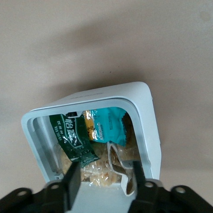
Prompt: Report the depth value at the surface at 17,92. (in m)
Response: about 0.370 meters

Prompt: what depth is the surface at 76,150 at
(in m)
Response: about 0.227 meters

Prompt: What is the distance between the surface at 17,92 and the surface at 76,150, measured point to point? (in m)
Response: about 0.223 meters

